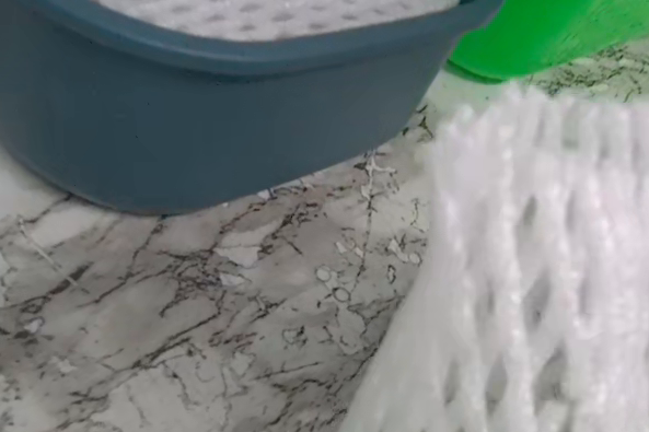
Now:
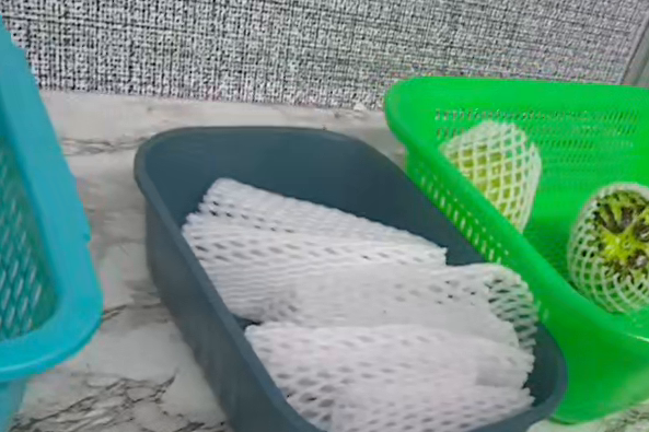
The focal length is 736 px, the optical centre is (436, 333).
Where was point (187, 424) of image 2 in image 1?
out of view
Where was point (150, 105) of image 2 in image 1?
out of view
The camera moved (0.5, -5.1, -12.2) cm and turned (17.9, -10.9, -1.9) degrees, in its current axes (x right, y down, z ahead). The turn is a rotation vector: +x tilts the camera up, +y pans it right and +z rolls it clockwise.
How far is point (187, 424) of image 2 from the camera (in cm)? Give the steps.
Match in image 1: out of view, so can't triangulate
Depth ≈ 34.8 cm
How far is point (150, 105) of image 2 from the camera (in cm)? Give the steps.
Match in image 1: out of view, so can't triangulate
Depth ≈ 54.6 cm
